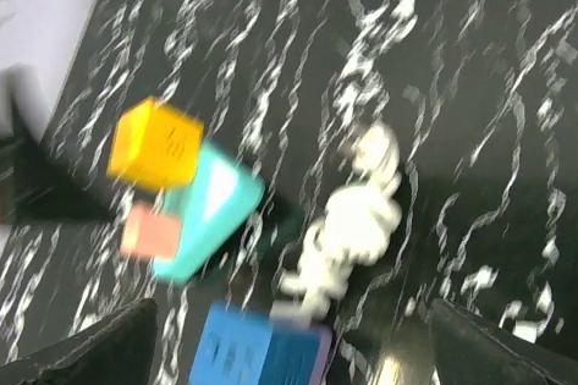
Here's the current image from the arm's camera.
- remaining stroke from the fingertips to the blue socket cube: 6.0 cm.
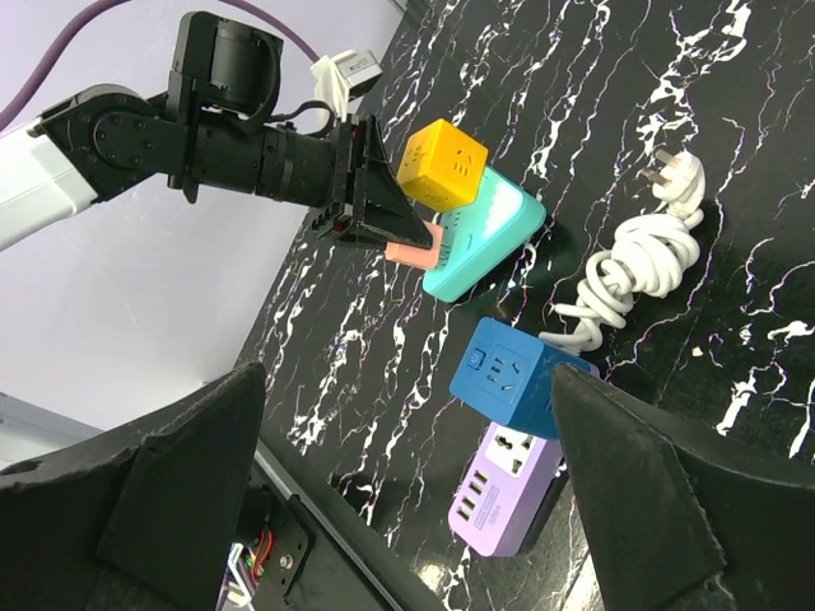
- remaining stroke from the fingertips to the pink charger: 24.6 cm.
